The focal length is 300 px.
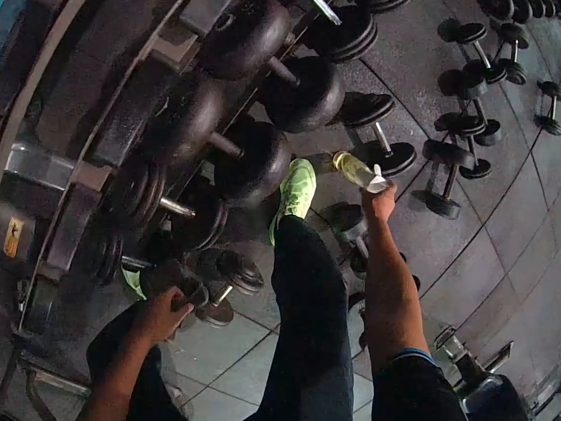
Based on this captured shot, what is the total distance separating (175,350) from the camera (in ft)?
3.877

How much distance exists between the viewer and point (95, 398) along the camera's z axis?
307 millimetres

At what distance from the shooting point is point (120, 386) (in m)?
0.336

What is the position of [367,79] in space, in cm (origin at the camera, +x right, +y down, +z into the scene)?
(30.3, -43.0, 90.7)

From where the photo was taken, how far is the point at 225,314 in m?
0.991

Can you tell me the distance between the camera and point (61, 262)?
36.7 cm

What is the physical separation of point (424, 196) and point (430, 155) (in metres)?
0.163

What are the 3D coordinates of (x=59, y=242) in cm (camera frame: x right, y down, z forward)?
(-33.3, 4.2, 36.8)

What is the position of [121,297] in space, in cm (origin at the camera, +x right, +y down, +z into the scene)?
(-58.3, 32.1, 97.7)

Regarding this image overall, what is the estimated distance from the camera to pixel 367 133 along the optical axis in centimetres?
96.6

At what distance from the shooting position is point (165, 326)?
1.608 ft

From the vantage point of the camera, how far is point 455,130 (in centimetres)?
101.7

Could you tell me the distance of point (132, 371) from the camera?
0.377 meters
